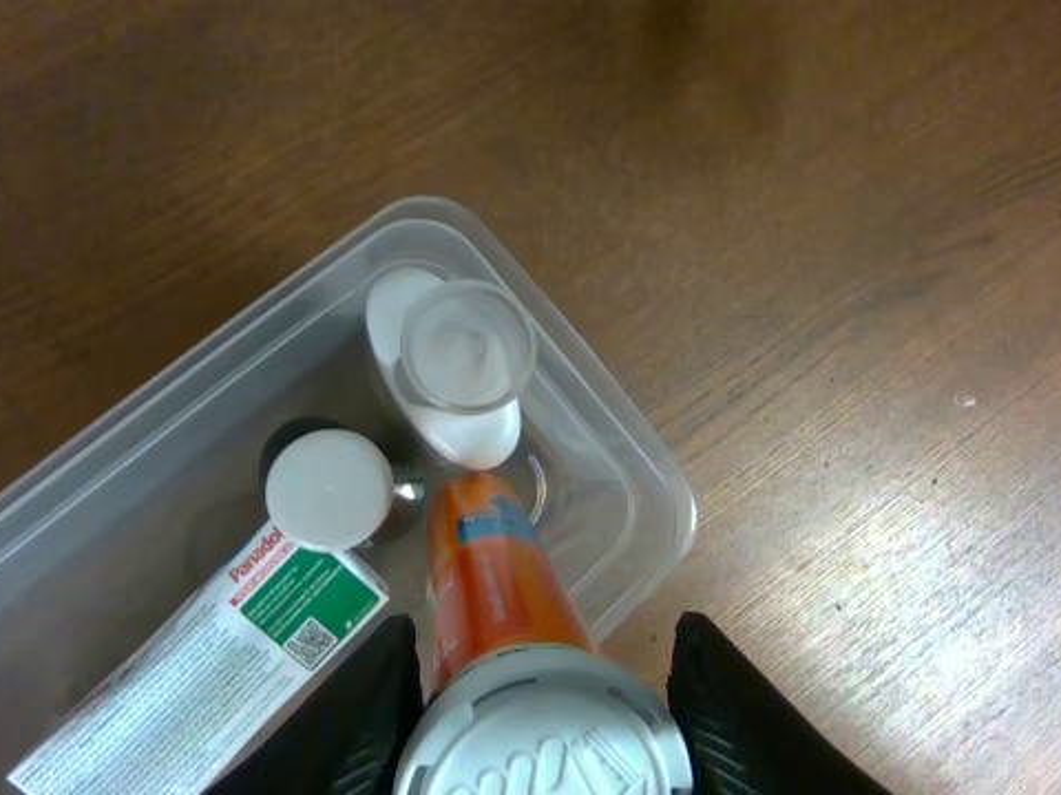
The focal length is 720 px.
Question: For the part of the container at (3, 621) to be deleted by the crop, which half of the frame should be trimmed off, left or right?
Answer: Left

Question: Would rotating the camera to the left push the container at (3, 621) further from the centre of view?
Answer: No

